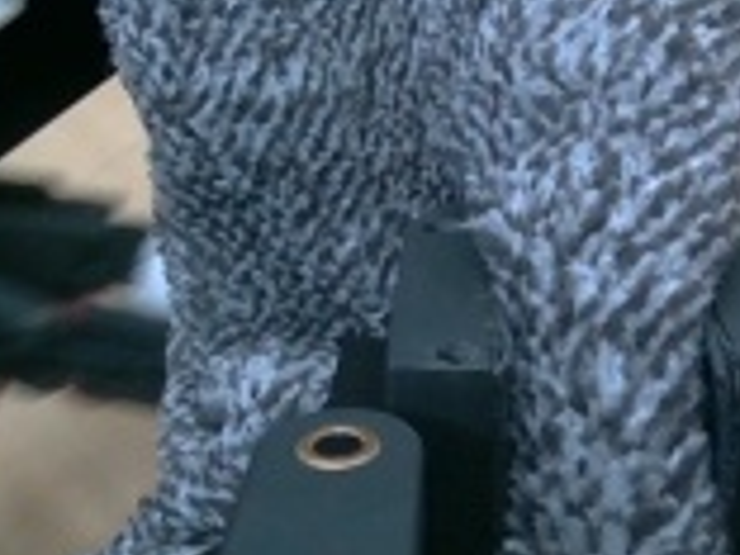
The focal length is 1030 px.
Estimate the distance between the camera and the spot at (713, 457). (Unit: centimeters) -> 7.8 centimeters
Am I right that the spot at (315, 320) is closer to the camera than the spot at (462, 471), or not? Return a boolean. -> false
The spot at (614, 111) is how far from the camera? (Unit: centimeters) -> 8.1 centimeters
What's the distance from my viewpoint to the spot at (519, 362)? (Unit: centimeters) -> 8.2 centimeters
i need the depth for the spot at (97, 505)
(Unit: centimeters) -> 38.1 centimeters
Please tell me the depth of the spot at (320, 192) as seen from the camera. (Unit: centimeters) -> 10.7 centimeters
